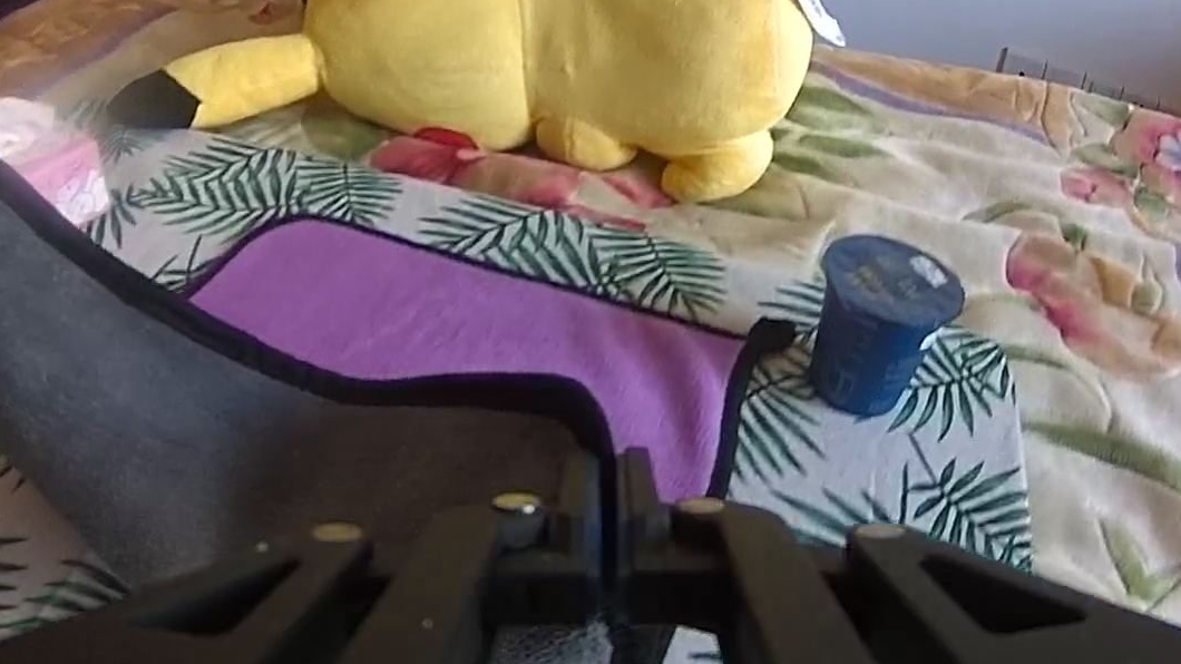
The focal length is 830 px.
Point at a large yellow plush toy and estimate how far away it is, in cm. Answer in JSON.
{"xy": [559, 33], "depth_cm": 54.5}
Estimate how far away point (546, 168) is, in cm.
56.4
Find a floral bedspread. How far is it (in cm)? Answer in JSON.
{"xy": [1151, 323], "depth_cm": 48.9}
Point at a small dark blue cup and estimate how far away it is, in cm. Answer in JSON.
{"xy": [877, 340], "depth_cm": 34.7}
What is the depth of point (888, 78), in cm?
73.9
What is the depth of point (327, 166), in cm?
50.8
